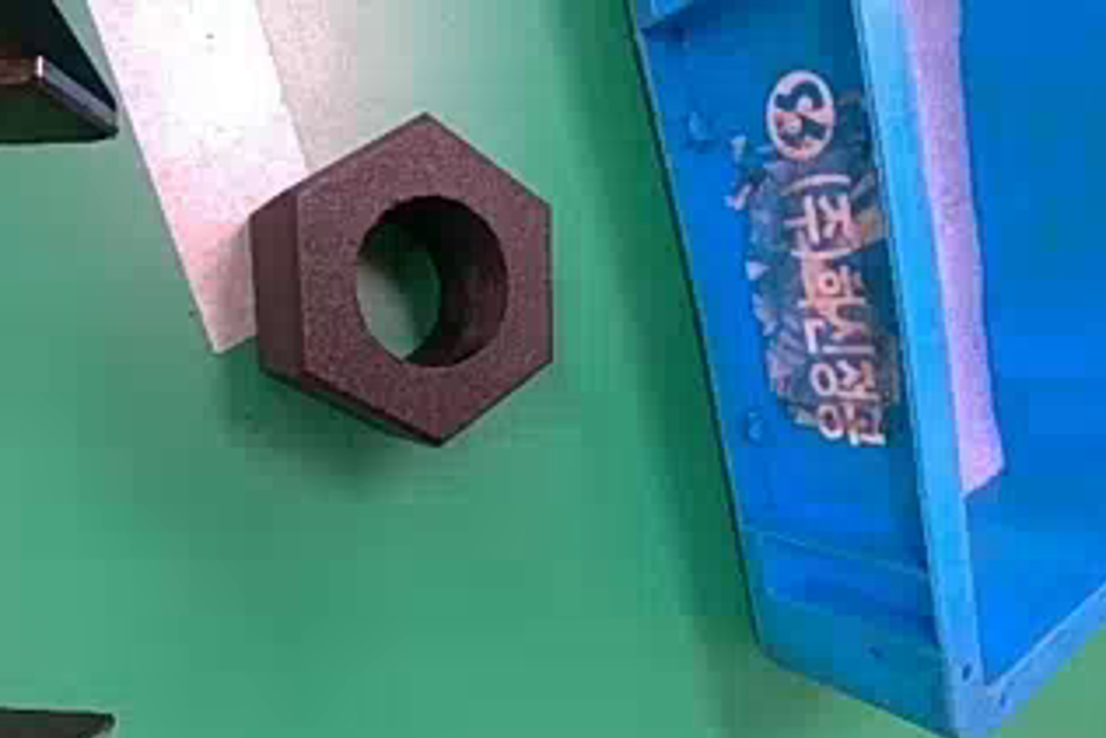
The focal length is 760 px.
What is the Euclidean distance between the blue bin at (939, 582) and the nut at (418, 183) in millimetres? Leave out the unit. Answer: 231
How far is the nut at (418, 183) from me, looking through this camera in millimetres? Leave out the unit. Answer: 220
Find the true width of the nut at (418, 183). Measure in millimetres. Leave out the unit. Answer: 95
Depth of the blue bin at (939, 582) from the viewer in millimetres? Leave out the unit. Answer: 273
